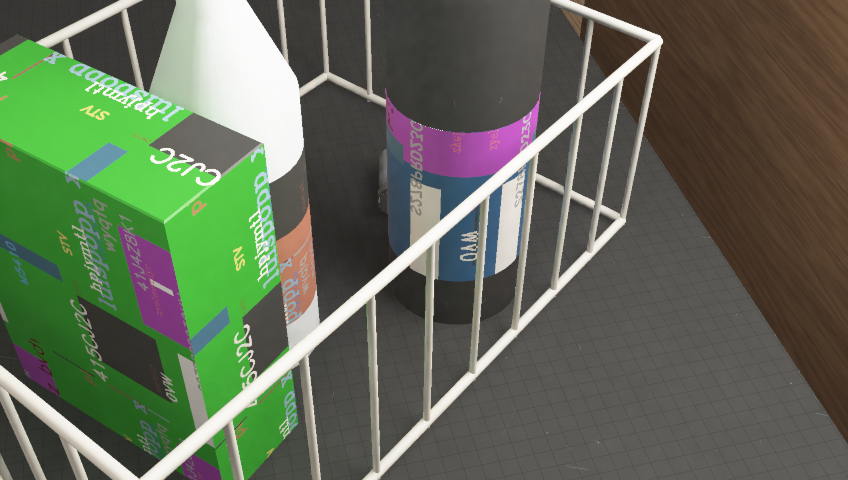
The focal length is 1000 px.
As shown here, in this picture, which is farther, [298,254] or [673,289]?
[673,289]

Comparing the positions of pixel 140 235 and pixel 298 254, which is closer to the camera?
pixel 140 235

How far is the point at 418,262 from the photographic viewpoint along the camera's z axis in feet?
2.03

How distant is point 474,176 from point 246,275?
0.495ft

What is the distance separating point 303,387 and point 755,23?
26.39 inches

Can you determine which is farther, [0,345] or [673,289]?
[673,289]

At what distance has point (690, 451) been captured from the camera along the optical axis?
0.58 metres

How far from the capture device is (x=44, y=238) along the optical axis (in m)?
0.48

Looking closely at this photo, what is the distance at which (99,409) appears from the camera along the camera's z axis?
1.889 feet

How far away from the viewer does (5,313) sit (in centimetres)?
56.9

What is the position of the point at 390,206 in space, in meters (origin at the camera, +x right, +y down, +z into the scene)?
(-0.021, -0.021, 0.618)

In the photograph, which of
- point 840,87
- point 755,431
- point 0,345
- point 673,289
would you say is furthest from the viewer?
point 840,87

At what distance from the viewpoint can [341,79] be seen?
0.83m

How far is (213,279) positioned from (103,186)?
0.212 ft

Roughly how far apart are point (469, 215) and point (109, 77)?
8.42 inches

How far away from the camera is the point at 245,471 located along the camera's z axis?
555mm

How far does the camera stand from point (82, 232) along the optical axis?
453 mm

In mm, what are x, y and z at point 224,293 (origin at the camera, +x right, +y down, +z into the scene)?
(-93, 25, 466)

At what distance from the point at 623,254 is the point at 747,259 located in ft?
1.26

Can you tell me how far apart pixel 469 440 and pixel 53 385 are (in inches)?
9.76

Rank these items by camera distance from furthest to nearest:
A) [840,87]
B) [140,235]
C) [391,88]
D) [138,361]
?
[840,87]
[391,88]
[138,361]
[140,235]

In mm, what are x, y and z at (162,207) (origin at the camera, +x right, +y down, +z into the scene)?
(-108, -13, 413)

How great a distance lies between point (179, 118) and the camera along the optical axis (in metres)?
0.46
